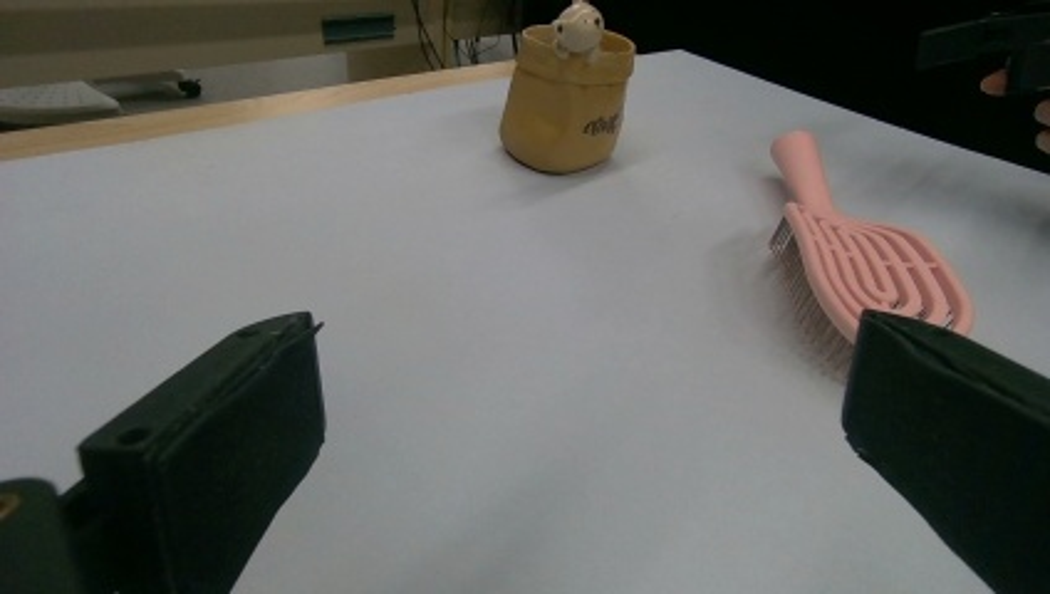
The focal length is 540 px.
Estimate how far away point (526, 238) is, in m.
0.296
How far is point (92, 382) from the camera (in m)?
0.189
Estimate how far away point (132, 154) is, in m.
0.317
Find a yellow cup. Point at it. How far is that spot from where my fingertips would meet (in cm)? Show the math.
Where the fingertips would meet: pixel (571, 332), depth ≈ 11.4 cm
Yellow cup: pixel (565, 92), depth ≈ 32.7 cm
Ahead = object depth - fingertip depth = 32.7 - 11.4 = 21.3 cm
Right of the fingertips ≈ 1.5 cm
Down from the fingertips ≈ -13.2 cm
Distance = sqrt(ahead^2 + right^2 + down^2) = sqrt(21.3^2 + 1.5^2 + (-13.2)^2) = 25.1 cm
